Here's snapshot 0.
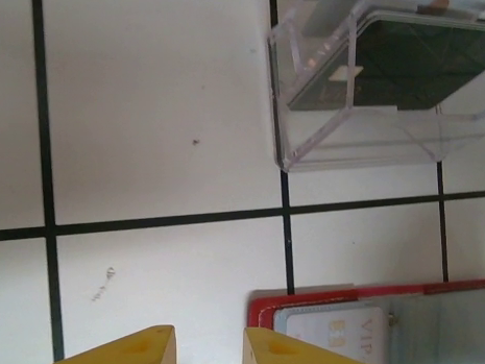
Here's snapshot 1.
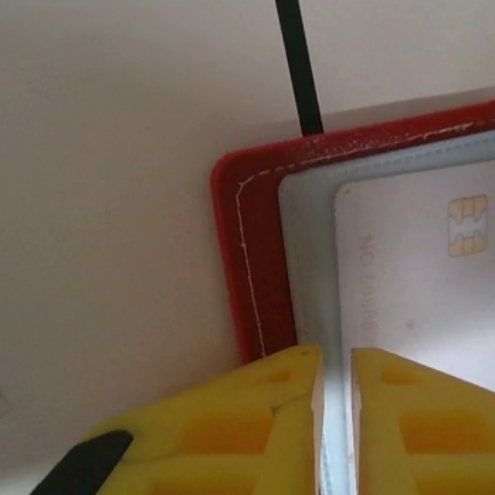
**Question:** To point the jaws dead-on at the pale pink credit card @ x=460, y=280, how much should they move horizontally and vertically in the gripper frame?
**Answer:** 2.3 centimetres to the right / 0.6 centimetres up

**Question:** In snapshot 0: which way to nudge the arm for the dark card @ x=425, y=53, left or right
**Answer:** right

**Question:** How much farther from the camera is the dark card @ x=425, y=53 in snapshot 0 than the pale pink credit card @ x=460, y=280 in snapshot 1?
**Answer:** 5.4 centimetres

